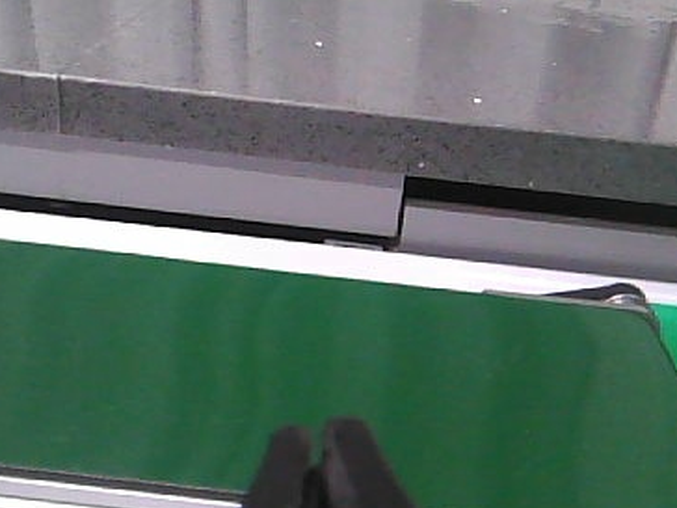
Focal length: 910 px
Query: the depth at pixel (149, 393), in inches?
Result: It's about 12.8 in away.
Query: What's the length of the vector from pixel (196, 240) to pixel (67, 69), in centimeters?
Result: It comes to 13.4 cm.
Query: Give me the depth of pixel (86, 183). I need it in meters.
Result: I'd say 0.596 m.
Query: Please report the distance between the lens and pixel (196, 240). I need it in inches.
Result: It's 23.2 in away.
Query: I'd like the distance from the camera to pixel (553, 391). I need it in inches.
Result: About 13.9 in.
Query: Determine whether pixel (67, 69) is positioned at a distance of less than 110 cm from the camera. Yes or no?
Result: Yes.
